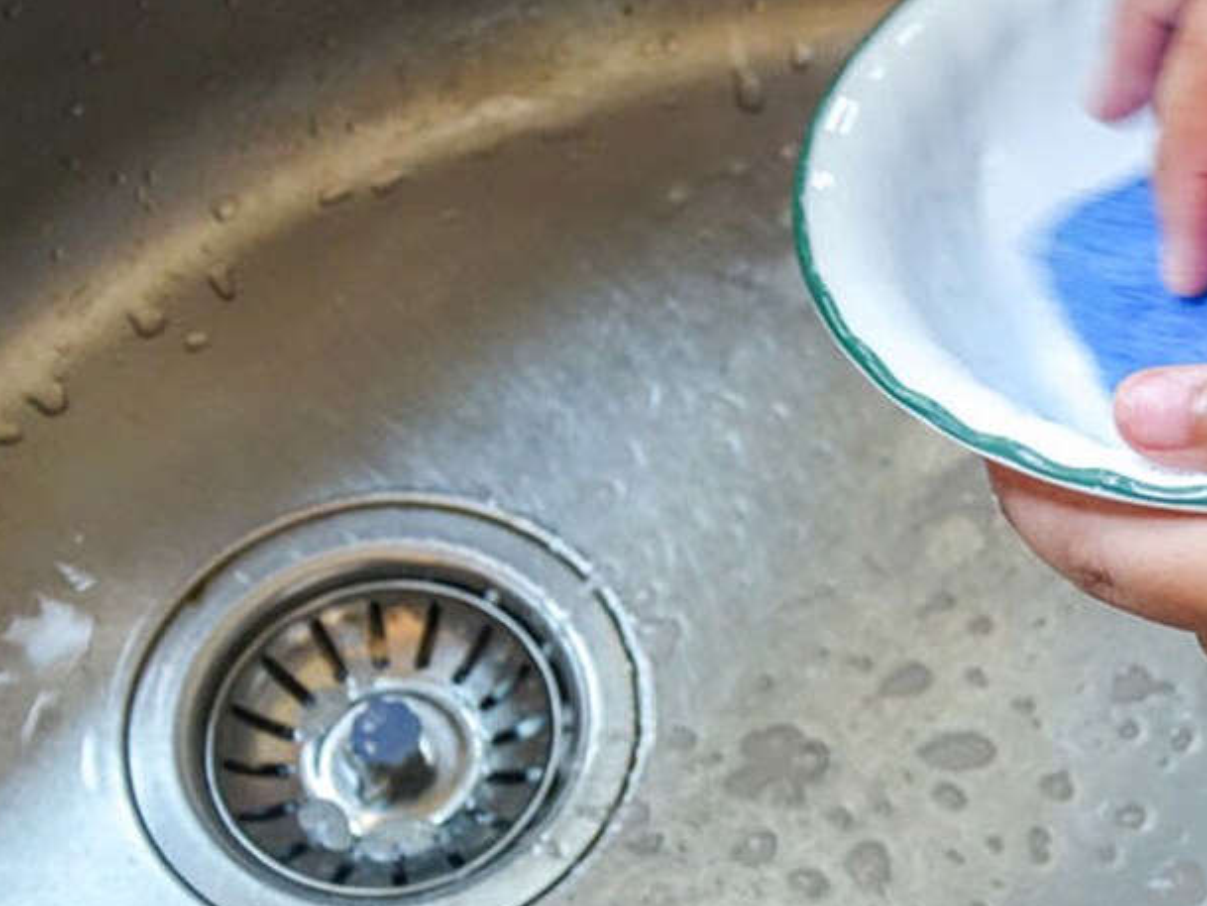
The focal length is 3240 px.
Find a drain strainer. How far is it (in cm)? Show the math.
Position in the image: (385, 722)
Opposite edges: (135, 793), (629, 657)
Size in the image = √((629 − 135)² + (793 − 657)²) = 512 px
Physical size ≈ 11.2 cm
Distance = focal length × physical size / size in the image = 3240 × 11.2 / 512 = 70.9 cm
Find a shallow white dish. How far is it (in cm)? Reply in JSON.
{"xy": [1027, 155], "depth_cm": 63.7}
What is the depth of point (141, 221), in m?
0.770
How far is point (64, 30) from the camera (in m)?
0.739
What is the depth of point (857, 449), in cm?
74.8
